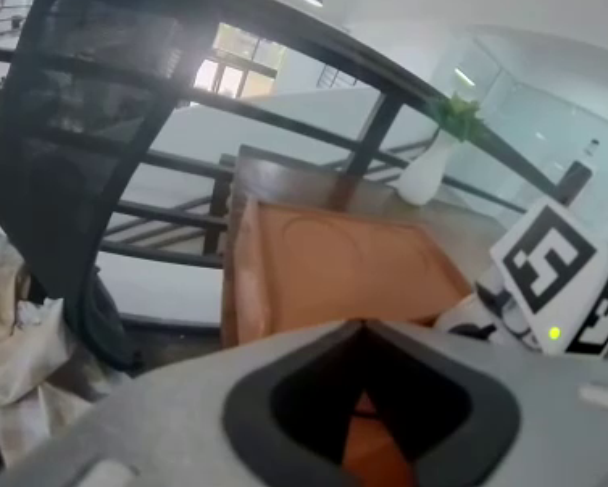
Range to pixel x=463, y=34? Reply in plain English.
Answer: Estimated at 2.05 m.
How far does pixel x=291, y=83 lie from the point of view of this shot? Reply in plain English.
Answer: It's 5.79 m away.
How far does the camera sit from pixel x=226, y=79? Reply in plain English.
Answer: It's about 5.72 m away.
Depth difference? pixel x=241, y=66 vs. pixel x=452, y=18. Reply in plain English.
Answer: The gap is 3.55 m.
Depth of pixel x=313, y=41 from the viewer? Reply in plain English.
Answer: 0.40 m or so.
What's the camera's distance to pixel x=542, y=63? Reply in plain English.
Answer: 1.91 m.
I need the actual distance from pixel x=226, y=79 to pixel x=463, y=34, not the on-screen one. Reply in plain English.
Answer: approx 5.86 m
